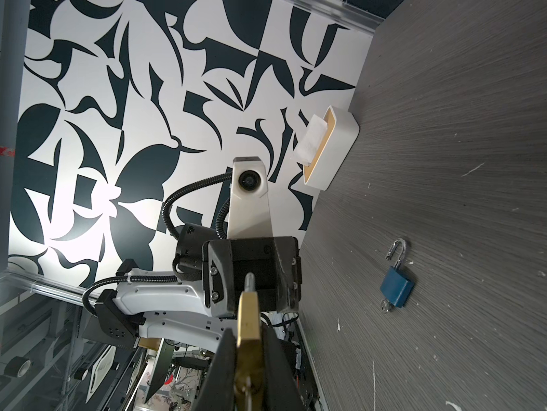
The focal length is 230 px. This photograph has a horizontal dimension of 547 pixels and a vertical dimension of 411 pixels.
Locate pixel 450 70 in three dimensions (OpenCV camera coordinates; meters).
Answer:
(0.239, -0.173, 0.345)

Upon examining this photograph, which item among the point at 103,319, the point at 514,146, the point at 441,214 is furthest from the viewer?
the point at 103,319

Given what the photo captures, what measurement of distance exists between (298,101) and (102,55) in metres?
0.584

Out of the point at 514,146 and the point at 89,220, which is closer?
the point at 514,146

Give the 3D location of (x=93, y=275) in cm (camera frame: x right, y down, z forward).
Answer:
(-61.6, 22.5, 72.2)

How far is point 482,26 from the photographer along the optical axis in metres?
0.317

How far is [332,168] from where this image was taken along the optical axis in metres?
0.607

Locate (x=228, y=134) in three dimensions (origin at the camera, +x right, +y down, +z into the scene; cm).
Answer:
(-14.4, -20.7, 70.4)

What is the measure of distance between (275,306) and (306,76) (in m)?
0.670

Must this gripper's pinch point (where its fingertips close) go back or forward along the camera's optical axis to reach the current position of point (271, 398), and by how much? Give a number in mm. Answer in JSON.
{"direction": "back", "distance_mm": 33}

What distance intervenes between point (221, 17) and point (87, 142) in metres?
0.526

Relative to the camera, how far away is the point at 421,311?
0.905 ft

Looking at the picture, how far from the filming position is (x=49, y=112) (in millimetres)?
618

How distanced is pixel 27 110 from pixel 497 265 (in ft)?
3.444

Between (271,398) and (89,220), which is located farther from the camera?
(89,220)

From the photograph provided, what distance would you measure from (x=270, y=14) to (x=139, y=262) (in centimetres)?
82.5

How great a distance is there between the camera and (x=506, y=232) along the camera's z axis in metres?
0.224

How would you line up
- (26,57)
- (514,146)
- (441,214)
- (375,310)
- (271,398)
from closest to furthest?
(271,398)
(514,146)
(441,214)
(375,310)
(26,57)

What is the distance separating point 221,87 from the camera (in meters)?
0.677

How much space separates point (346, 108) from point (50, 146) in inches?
35.99

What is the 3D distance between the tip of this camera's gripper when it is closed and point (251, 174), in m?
0.152

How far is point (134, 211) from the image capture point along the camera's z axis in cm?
70.3

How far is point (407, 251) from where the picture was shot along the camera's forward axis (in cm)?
32.1

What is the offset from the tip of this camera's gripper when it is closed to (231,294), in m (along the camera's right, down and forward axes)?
(-0.018, 0.006, 0.062)

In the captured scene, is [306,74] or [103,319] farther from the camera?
[306,74]

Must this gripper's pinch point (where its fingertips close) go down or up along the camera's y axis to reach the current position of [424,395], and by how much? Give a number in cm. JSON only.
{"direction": "down", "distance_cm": 12.5}

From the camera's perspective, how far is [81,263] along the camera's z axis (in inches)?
27.91
